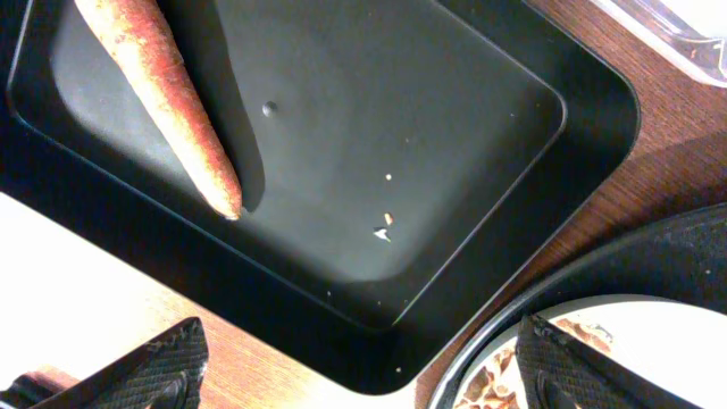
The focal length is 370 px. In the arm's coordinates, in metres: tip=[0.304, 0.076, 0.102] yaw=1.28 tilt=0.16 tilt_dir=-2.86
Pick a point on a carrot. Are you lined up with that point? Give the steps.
Carrot: at (127, 23)
Going straight down, the gripper lands at: (381, 204)
Gap right in the image ≈ -0.104 m
Gap up in the image ≈ 0.085 m
Image right, in the arm's axes = (cos(yaw), sin(yaw)) = (cos(1.28), sin(1.28)) = (0.287, 0.958)
Image up, in the arm's axes = (-sin(yaw), cos(yaw)) = (-0.958, 0.287)
Move = gap right × image right + gap up × image up = -0.104 × (0.287, 0.958) + 0.085 × (-0.958, 0.287) = (-0.111, -0.075) m
New position = tip + move = (0.304, 0.076) + (-0.111, -0.075) = (0.193, 0.001) m
Distance to move = √((-0.111)² + (-0.075)²) = 0.134 m
Lined up (within 0.02 m)? 0.134 ≥ 0.02, so no
